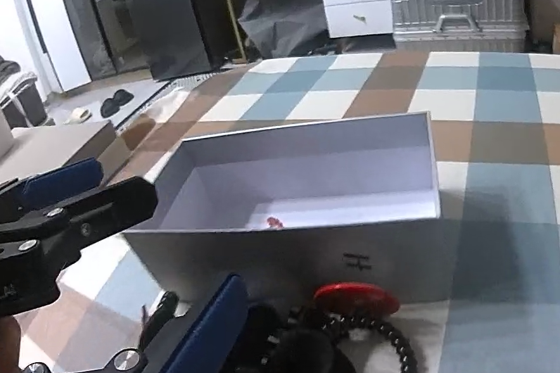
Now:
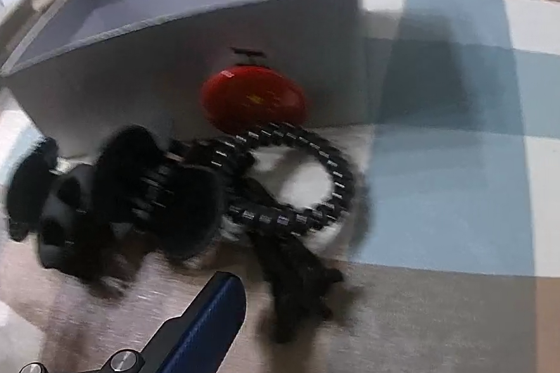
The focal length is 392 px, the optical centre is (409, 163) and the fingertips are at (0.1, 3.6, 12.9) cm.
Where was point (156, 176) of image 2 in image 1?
[277, 336]
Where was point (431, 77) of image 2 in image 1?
[491, 258]
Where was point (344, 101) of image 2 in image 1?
[425, 284]
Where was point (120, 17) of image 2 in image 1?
[221, 180]
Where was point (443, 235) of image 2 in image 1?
out of view
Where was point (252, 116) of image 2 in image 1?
[353, 307]
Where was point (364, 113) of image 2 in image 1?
[440, 292]
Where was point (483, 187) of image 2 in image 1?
[530, 349]
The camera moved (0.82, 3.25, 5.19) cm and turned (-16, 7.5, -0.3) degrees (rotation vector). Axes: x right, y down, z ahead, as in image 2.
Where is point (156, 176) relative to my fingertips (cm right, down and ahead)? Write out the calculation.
In image 1: (277, 336)
Lens distortion: too large to triangulate
Estimated depth ≈ 11.8 cm
Right of the camera ≈ -9.0 cm
Down from the camera ≈ 0.4 cm
From the fingertips = (right, down, depth) − fingertips = (-9.0, 0.4, 11.8) − (0.1, 3.6, 12.9) = (-9.1, -3.2, -1.1) cm
Would the fingertips close on that exact spot? no
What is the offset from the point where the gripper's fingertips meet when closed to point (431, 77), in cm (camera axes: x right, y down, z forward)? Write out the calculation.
In image 1: (491, 258)
Lens distortion: too large to triangulate
Estimated depth ≈ 18.5 cm
Right of the camera = (x − centre x) × depth / focal length = (431 − 409) × 18.5 / 392 = 1.0 cm
Down from the camera = (y − centre y) × depth / focal length = (77 − 163) × 18.5 / 392 = -4.1 cm
From the fingertips = (right, down, depth) − fingertips = (1.0, -4.1, 18.5) − (0.1, 3.6, 12.9) = (0.9, -7.7, 5.6) cm
Would the fingertips close on that exact spot? no
